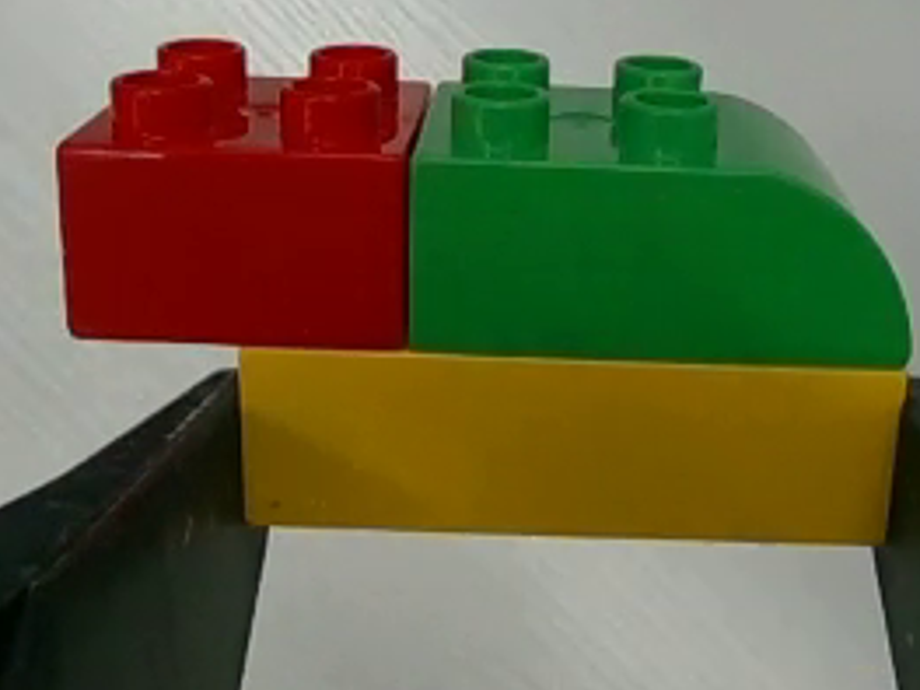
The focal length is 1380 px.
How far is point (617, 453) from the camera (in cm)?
13.2
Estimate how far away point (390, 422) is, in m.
0.131
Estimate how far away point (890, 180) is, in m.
0.359
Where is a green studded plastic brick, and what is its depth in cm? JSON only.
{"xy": [641, 218], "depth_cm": 12.5}
